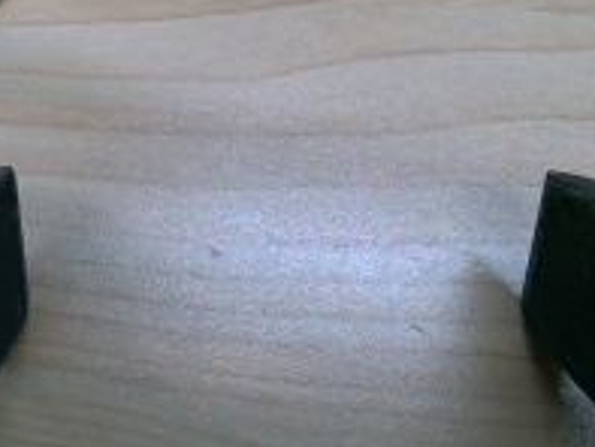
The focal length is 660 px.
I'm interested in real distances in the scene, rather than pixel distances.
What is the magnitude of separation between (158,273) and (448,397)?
0.155 feet

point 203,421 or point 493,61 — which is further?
point 493,61

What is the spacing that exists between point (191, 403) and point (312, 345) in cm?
2.0

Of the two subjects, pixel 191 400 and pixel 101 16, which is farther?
pixel 101 16

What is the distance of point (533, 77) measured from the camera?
0.127 m

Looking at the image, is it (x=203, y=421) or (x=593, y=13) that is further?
(x=593, y=13)

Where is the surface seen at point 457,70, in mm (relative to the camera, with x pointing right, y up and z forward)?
(30, 29, 125)

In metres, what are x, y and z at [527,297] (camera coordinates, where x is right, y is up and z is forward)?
(0.035, -0.011, 0.106)

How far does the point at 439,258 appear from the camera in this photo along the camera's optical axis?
11.0 cm

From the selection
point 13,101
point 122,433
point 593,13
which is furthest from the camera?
point 593,13

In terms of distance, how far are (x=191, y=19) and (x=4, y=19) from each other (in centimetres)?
3.7

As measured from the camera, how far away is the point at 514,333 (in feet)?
0.347

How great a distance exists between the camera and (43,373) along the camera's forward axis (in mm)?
95

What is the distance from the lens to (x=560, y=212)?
8.7 cm

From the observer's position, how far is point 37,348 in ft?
0.315

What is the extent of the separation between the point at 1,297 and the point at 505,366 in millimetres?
73

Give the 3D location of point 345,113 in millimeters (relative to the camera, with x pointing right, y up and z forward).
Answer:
(8, 20, 119)

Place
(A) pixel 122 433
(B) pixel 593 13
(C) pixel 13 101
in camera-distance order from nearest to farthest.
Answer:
(A) pixel 122 433 → (C) pixel 13 101 → (B) pixel 593 13

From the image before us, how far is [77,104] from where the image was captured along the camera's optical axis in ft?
0.374

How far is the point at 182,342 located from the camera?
99 millimetres

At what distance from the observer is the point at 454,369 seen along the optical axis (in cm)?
10.2

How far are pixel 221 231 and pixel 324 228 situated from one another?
0.017m

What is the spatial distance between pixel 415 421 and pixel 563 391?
0.075 ft
